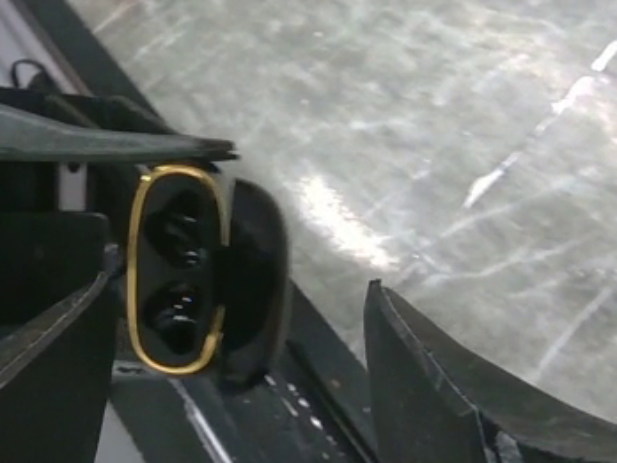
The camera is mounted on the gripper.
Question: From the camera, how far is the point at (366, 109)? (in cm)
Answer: 41.6 centimeters.

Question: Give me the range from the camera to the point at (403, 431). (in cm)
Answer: 10.7 centimeters.

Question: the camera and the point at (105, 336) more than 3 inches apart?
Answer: Yes.

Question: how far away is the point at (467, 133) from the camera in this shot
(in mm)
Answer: 382 millimeters.

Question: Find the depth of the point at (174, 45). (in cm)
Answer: 50.4 centimeters.

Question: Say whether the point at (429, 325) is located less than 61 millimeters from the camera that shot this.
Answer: No.

